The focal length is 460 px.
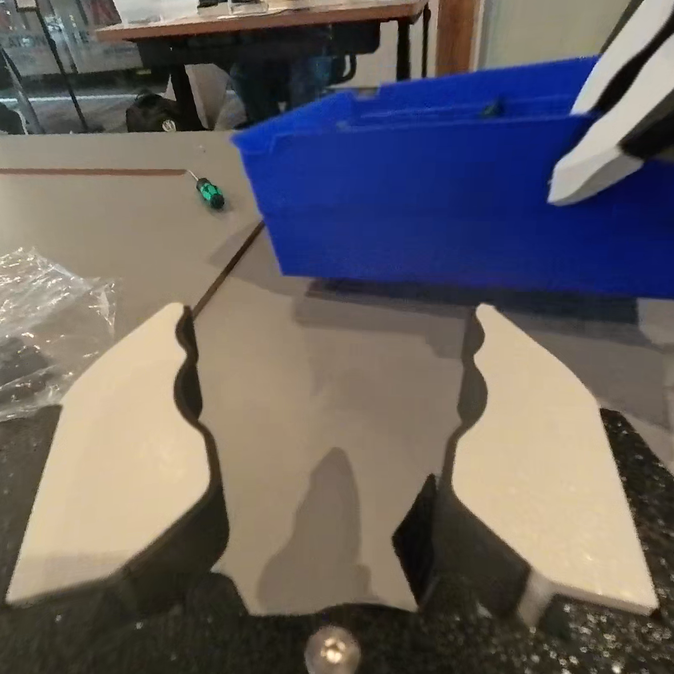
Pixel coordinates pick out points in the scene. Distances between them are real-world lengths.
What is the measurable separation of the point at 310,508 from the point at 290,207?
0.189 meters

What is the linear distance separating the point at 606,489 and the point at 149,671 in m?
0.068

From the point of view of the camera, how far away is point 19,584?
0.059 meters

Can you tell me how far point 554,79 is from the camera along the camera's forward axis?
37.4cm

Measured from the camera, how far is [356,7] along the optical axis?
4.827ft

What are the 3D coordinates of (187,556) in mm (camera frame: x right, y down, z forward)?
(-23, 33, 69)

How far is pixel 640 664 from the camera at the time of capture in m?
0.054

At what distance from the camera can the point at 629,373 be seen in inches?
10.97

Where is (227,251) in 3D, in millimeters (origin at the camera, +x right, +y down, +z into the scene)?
(-102, -79, 426)

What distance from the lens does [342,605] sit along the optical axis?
191mm

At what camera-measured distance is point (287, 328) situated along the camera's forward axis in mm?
334

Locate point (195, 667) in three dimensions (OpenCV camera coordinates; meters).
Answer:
(-0.015, 0.035, 0.048)

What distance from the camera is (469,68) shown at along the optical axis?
2.263 m

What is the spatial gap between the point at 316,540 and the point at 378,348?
13.5cm

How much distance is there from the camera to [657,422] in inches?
9.87
